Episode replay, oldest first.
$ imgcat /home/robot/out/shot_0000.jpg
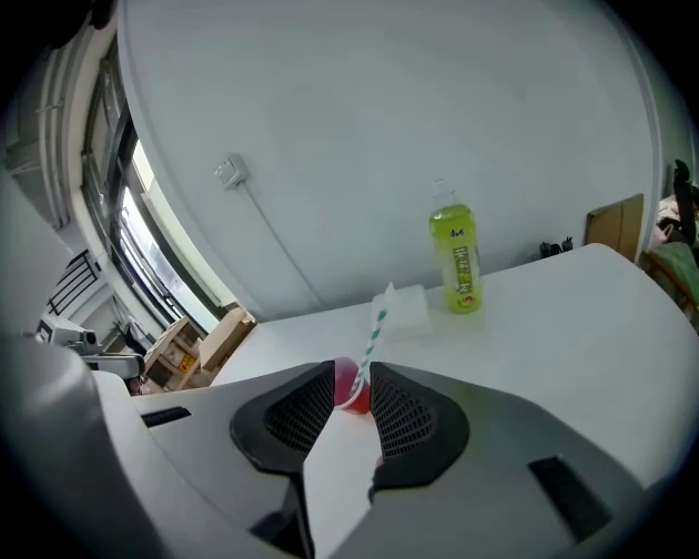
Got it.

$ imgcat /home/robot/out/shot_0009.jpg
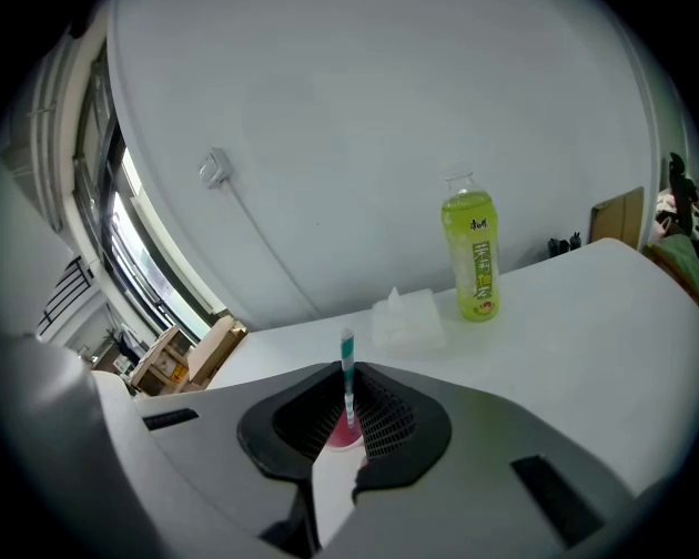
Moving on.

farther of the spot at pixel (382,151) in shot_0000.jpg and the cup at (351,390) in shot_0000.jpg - the spot at pixel (382,151) in shot_0000.jpg
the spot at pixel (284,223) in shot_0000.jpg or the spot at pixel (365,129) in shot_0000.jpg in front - the spot at pixel (365,129) in shot_0000.jpg
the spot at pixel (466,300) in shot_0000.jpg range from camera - 0.234 metres
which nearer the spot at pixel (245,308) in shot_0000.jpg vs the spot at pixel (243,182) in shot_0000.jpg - the spot at pixel (243,182) in shot_0000.jpg
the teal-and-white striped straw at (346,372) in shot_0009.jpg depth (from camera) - 0.095 metres
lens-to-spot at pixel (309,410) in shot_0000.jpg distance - 0.074 metres
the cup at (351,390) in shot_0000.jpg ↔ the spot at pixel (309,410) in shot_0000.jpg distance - 0.123 metres
